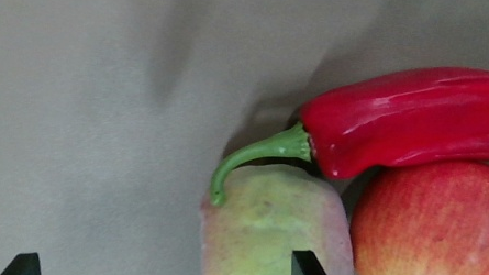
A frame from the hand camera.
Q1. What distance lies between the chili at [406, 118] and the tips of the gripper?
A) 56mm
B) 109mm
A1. B)

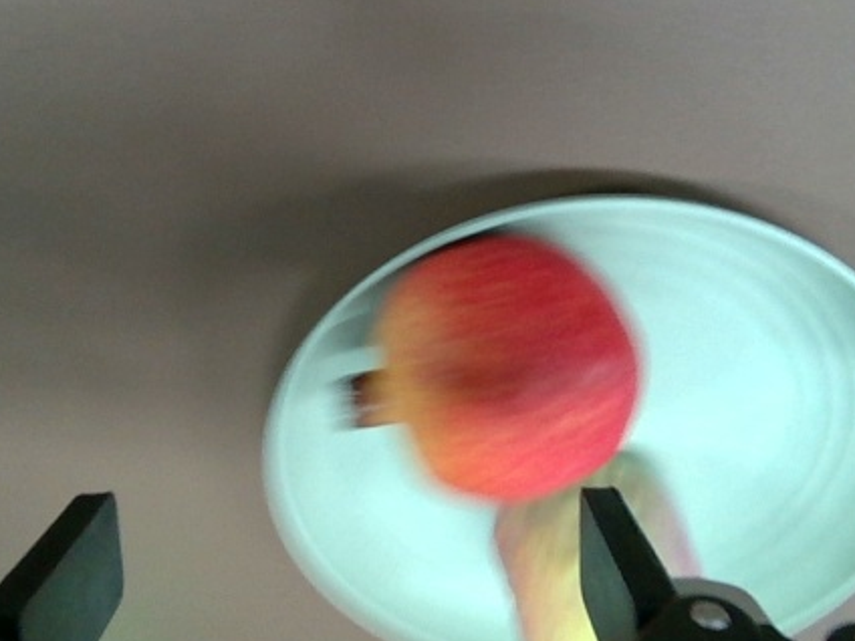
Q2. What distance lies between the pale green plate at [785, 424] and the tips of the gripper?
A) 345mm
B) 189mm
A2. B)

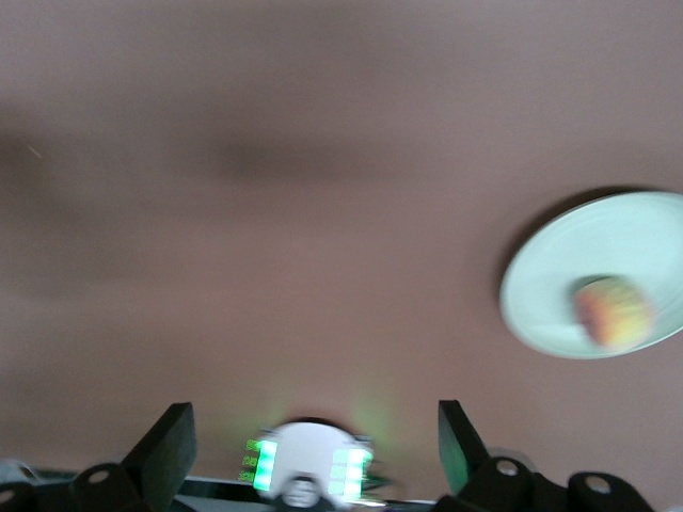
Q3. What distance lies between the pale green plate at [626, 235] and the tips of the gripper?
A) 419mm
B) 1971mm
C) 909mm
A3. A)

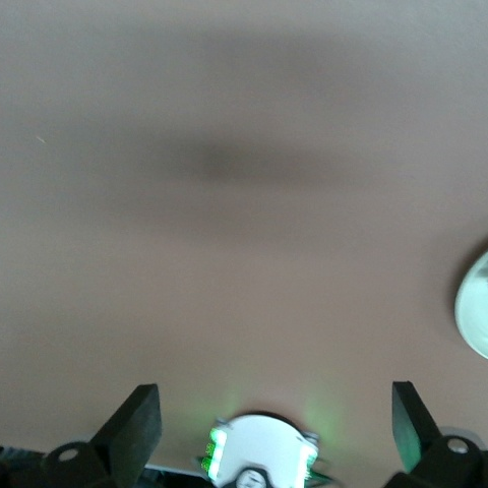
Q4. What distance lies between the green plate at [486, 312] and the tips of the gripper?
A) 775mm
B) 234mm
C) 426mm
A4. C)

